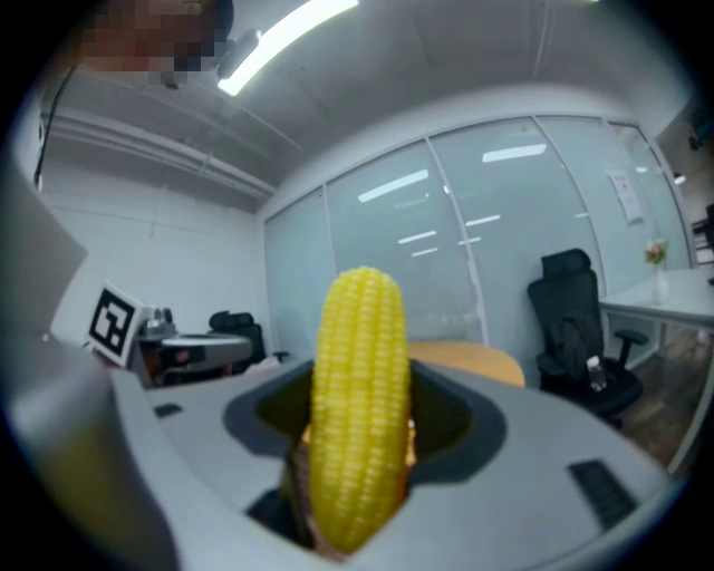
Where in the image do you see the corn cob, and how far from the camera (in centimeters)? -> (x=358, y=400), 7 cm
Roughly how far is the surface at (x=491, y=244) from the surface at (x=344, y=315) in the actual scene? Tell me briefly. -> Approximately 125 cm.
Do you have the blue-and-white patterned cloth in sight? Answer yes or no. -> No
